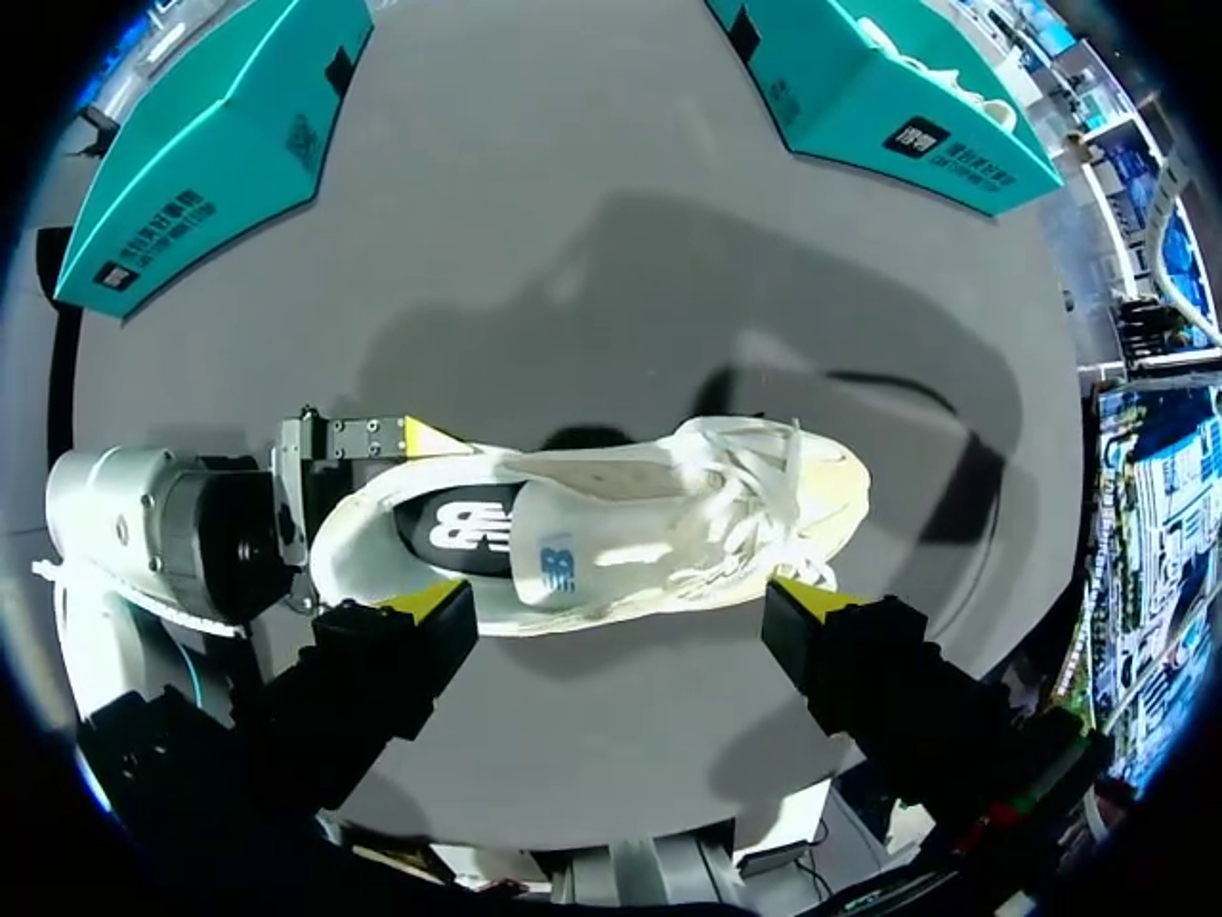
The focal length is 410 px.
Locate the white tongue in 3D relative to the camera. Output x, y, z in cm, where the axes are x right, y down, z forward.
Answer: -1.4, 4.1, 15.3
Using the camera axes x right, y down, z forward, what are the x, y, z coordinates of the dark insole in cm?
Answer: -8.0, 4.2, 19.0
